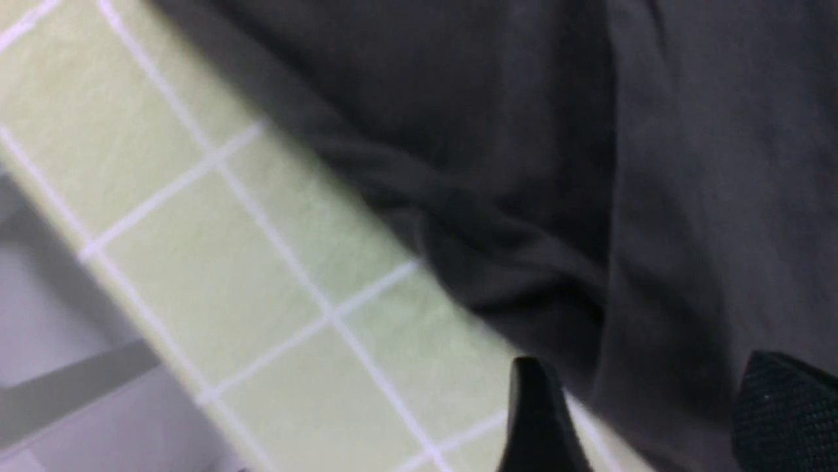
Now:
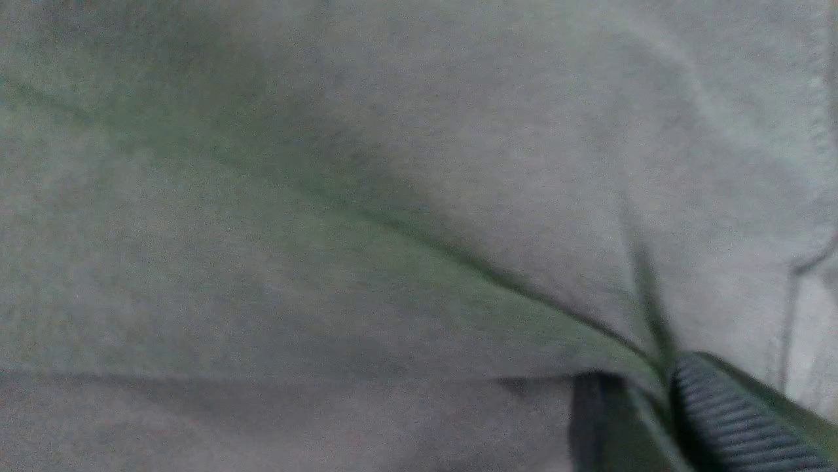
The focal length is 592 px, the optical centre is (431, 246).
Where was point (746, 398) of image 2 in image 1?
on the gripper
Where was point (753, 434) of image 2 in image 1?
on the gripper
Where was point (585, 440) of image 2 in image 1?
on the gripper
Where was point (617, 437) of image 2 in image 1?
on the gripper
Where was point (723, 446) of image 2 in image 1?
on the gripper
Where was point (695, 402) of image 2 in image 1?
on the gripper
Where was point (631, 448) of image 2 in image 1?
on the gripper
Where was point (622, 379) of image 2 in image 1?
on the gripper
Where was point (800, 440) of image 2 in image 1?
on the gripper
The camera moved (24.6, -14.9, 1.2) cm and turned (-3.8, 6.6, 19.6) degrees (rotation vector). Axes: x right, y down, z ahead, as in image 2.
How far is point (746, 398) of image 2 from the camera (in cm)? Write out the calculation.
Same point in image 1: it moves with the camera, so can't triangulate
Depth: about 9.2 cm
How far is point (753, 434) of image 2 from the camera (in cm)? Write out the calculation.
Same point in image 1: it moves with the camera, so can't triangulate
Depth: about 8.4 cm
